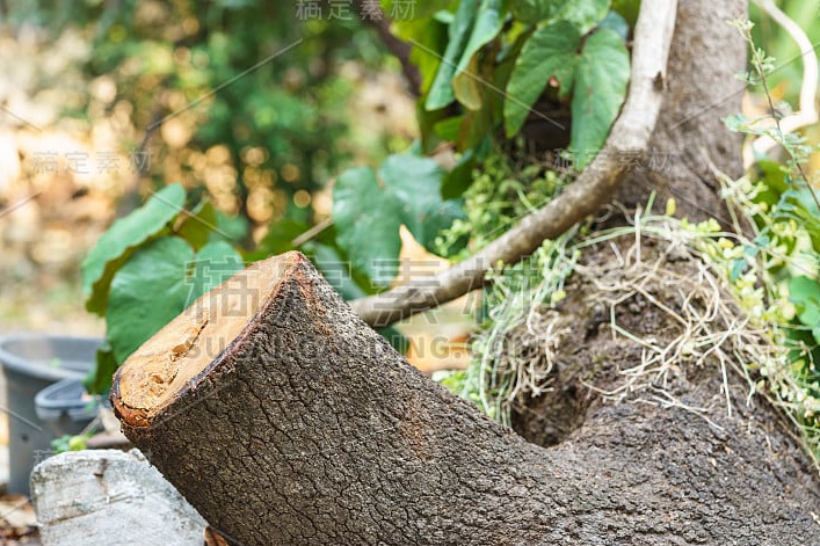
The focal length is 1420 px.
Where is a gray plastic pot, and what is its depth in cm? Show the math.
Location: (24, 386)
Edge pixels: (19, 492), (48, 335)
Size in pixels = √((48 - 19)² + (492 - 335)²) = 160 px
Real size ≈ 21.9 cm
Depth = focal length × real size / size in pixels = 1420 × 21.9 / 160 = 194.4 cm
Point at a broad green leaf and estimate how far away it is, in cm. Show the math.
Location: (597, 92)
Edge pixels: (582, 164), (610, 30)
Size in pixels = √((610 - 582)² + (164 - 30)²) = 137 px
Real size ≈ 15.4 cm
Depth = focal length × real size / size in pixels = 1420 × 15.4 / 137 = 159.6 cm
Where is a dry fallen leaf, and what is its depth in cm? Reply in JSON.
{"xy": [0, 516], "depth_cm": 183.7}
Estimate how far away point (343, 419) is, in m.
1.270
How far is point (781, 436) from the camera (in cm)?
146.2
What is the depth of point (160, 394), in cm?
125.3
